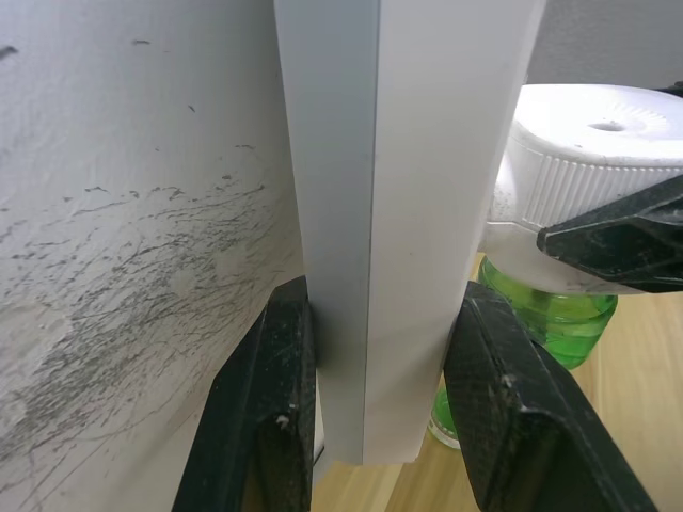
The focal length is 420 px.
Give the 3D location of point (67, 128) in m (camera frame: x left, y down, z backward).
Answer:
(0.044, -0.020, -0.068)

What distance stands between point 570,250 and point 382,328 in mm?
45

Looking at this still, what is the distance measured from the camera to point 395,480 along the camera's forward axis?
0.873 ft

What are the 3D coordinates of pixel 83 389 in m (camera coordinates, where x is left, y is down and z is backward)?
(0.056, 0.030, -0.093)

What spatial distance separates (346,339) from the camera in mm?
80

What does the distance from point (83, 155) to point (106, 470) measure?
0.082 metres

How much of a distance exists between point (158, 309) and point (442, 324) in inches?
2.65

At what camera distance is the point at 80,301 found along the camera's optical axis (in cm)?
8.3

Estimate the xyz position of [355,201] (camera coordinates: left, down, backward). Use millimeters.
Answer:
(-3, -8, -63)

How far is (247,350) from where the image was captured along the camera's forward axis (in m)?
0.069

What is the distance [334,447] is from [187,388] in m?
0.046

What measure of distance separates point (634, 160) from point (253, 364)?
0.083 metres

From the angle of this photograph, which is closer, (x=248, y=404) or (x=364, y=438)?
(x=248, y=404)

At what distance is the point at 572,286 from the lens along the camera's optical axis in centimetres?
10.5

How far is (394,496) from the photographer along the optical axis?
25.8cm

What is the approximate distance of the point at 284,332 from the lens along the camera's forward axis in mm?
71

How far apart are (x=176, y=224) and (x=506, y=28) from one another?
75mm

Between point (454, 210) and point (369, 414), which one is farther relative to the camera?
point (369, 414)

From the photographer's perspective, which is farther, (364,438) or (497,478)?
(364,438)

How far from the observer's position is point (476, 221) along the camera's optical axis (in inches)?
2.51

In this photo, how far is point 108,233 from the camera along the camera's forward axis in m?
0.081
